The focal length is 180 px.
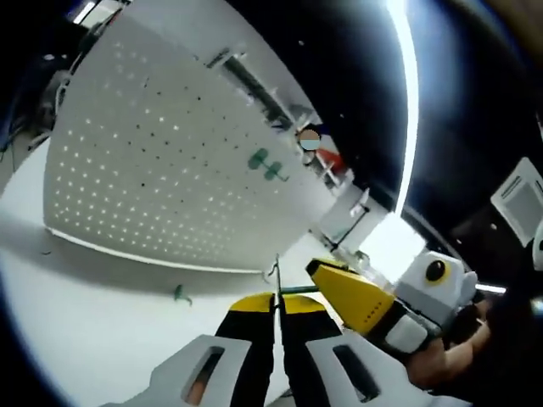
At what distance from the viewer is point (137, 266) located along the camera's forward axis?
0.28 metres

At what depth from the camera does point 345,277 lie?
78mm

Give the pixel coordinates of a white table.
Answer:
(102, 339)

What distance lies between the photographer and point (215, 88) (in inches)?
7.85

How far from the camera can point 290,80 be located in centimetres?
259.1

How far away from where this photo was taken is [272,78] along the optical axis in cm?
242.4

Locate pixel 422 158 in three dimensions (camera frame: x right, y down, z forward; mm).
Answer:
(2527, -844, 2215)

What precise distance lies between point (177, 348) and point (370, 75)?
117.20 inches

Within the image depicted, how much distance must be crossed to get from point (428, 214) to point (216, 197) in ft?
16.52

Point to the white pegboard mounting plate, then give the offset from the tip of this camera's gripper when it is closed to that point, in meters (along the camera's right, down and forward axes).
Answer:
[161, 169], offset (-0.168, -0.109, 0.106)

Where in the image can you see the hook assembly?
(295, 290)

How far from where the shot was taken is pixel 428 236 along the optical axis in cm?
380.1

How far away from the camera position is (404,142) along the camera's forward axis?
244.2 cm

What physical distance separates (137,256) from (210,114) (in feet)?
1.04

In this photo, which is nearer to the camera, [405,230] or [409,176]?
[409,176]

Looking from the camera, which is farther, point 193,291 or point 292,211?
point 292,211

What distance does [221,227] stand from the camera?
15.06 inches

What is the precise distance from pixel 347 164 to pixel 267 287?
4881mm

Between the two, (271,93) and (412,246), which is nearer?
(271,93)

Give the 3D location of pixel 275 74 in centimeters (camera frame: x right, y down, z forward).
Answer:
(1.1, -221.0, 239.4)

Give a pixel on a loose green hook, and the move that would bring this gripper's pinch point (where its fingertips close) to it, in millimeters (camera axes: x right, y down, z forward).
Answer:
[181,295], offset (-200, 139, 195)
